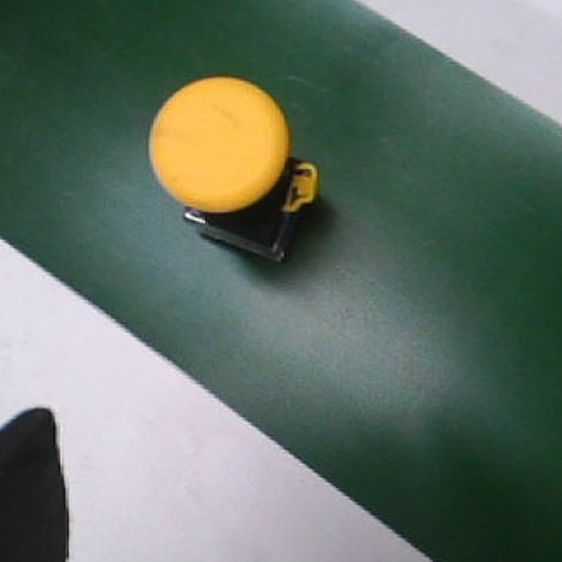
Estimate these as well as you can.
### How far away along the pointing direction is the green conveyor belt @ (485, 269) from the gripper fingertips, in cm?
Looks like 16.7 centimetres.

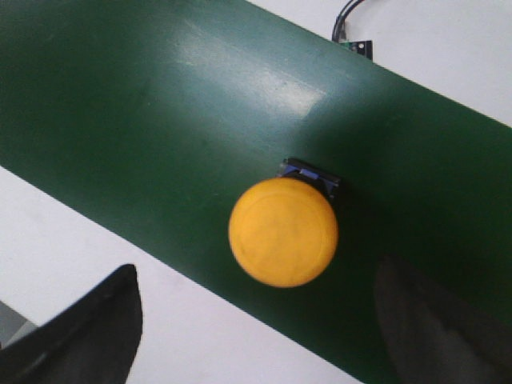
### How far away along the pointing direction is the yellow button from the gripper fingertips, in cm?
Looks like 1.4 centimetres.

